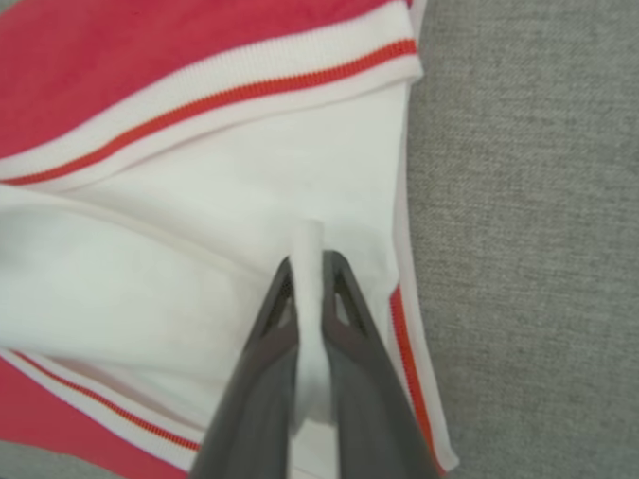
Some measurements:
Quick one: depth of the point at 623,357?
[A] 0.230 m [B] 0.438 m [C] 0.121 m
C
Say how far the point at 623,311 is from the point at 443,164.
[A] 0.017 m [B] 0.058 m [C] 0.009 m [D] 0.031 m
B
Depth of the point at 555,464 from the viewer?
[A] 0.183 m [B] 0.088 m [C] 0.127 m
C
